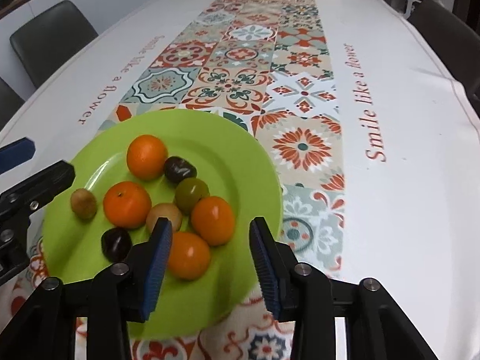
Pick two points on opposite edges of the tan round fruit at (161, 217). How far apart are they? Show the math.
Physical size ~ 2.8 cm
Edge pixels: (146, 218), (182, 217)
Size in pixels = sqrt((182 - 146)**2 + (218 - 217)**2) = 36 px
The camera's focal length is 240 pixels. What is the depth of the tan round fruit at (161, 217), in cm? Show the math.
Depth = focal length * physical size / size in pixels = 240 * 2.8 / 36 = 18.7 cm
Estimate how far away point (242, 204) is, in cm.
18.4
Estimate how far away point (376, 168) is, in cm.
19.7
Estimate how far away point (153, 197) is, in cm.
21.1
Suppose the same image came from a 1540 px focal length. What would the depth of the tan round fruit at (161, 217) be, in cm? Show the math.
Depth = focal length * physical size / size in pixels = 1540 * 2.8 / 36 = 119.8 cm
